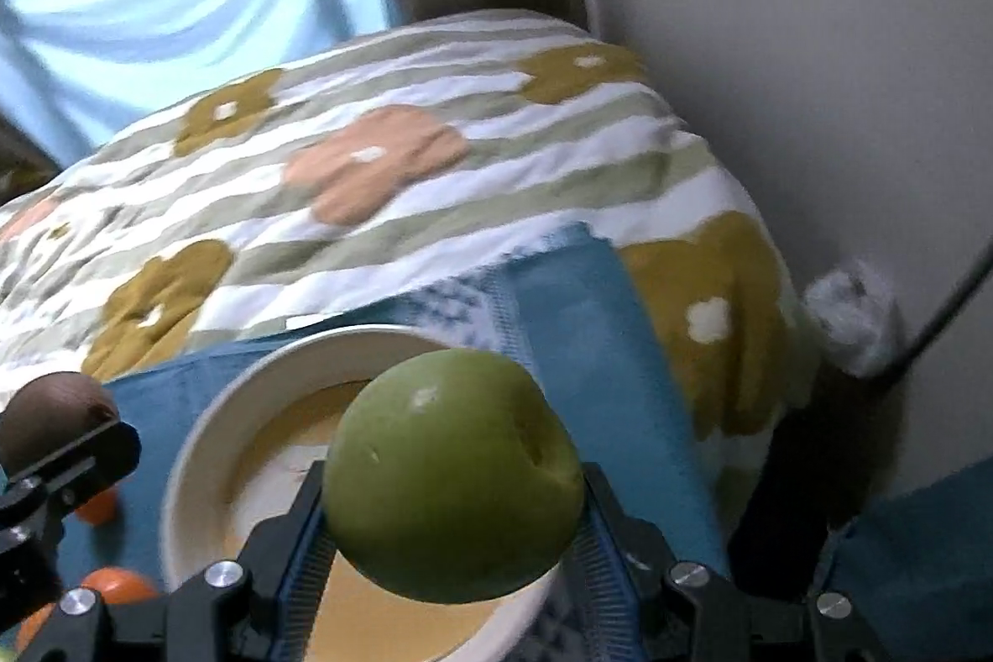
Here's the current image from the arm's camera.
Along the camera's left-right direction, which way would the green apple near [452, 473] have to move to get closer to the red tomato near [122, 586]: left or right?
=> left
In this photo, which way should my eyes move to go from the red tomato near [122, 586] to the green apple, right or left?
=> right
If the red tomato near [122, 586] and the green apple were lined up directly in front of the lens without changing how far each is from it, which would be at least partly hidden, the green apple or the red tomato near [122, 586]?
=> the red tomato
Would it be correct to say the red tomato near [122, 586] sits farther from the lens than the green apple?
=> yes
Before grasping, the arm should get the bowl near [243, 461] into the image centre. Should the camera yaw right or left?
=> left
